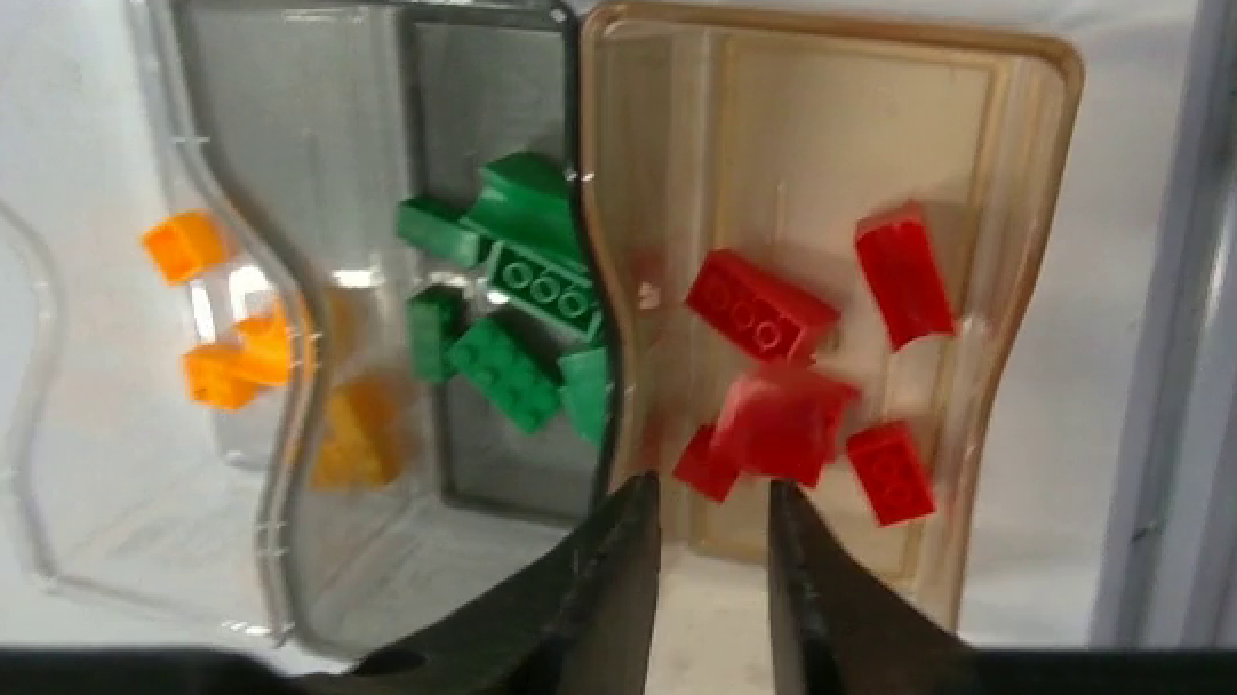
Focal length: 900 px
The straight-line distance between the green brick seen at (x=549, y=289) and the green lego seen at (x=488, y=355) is 2.7 centimetres.
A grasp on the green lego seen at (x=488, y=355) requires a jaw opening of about 1.7 centimetres.
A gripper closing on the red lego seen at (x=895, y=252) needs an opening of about 1.6 centimetres.
